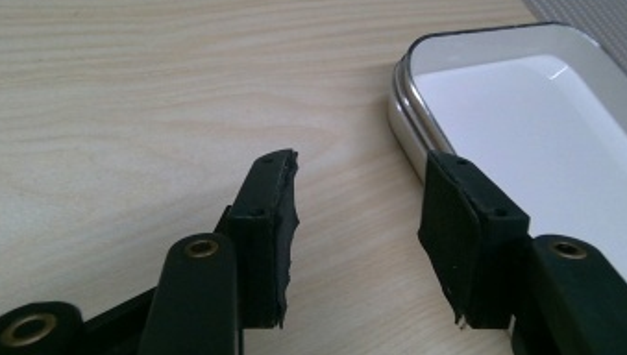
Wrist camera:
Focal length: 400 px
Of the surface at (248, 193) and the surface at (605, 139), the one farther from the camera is the surface at (605, 139).
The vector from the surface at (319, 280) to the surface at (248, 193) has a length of 7.0 cm.
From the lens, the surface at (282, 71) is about 18.3 cm away.
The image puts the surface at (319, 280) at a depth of 14.3 cm.
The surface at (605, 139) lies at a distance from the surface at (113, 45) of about 25.9 cm.
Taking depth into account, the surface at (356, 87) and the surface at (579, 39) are 14.5 cm apart.
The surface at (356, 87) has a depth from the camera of 19.3 cm.
